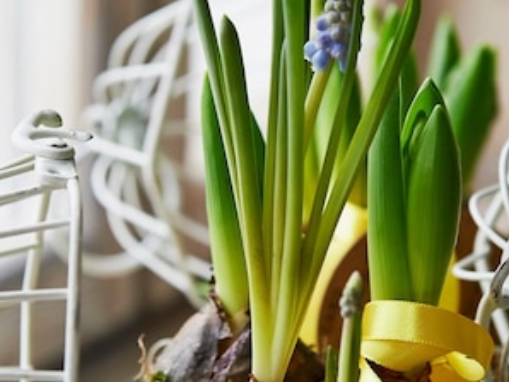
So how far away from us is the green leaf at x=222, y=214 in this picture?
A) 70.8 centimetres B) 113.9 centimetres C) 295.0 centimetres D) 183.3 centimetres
A
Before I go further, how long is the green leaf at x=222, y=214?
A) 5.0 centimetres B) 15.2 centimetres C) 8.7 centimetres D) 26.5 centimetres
C
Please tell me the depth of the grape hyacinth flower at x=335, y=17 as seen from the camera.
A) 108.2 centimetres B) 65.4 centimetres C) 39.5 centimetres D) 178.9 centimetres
B
